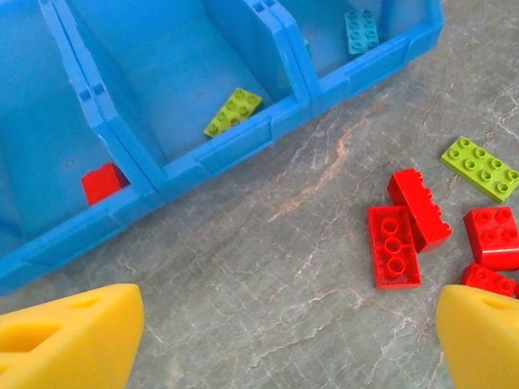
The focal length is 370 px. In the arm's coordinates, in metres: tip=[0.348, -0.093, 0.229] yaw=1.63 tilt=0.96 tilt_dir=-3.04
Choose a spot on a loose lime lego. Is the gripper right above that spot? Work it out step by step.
Loose lime lego: pixel (482, 168)
Where the gripper would land: (310, 345)
Offset right in the picture ≈ 0.159 m
Offset up in the picture ≈ 0.142 m
Picture right, in the arm's axes = (cos(yaw), sin(yaw)) = (cos(1.63), sin(1.63)) = (-0.059, 0.998)
Picture up, in the arm's axes = (-sin(yaw), cos(yaw)) = (-0.998, -0.059)
Move = offset right × picture right + offset up × picture up = 0.159 × (-0.059, 0.998) + 0.142 × (-0.998, -0.059) = (-0.151, 0.150) m
Goal = tip + move = (0.348, -0.093) + (-0.151, 0.150) = (0.197, 0.057) m
Length of the move = √((-0.151)² + 0.150²) = 0.213 m
Lined up (within 0.02 m)? 0.213 ≥ 0.02, so no
